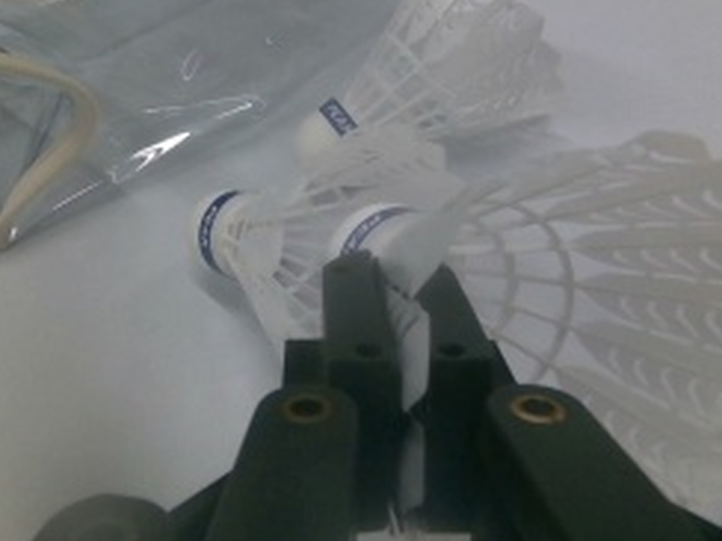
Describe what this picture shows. A dark two-fingered gripper is positioned over several white shuttlecocks on a white surface, with a clear plastic bag at the upper left.
What is the distance between the camera and the point at 477,13 in cm? Tell me briefly. Looks like 18.1 cm.
At what distance from the camera does the bag @ 187,13 appear in cm? Tell me briefly. I'd say 32.2 cm.
what depth is the point at 214,311 at
I need it in cm. Tell me briefly. About 18.9 cm from the camera.
Which of the point at 386,430 and the point at 205,75 is at the front, depth-wise? Tell me briefly. the point at 386,430
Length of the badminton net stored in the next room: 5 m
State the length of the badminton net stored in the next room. The badminton net stored in the next room is 5 m long.
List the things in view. Shuttlecocks, clear plastic bag, dark gripper, white surface
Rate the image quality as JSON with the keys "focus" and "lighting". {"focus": "slightly blurry", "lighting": "dim"}
